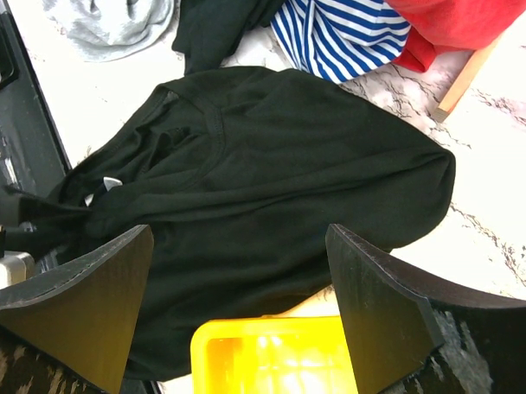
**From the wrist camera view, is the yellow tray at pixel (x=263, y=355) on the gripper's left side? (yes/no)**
no

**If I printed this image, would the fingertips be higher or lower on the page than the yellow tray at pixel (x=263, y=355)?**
higher

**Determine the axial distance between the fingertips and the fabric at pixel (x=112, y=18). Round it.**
about 30 cm

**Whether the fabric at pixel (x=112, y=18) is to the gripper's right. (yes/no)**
no

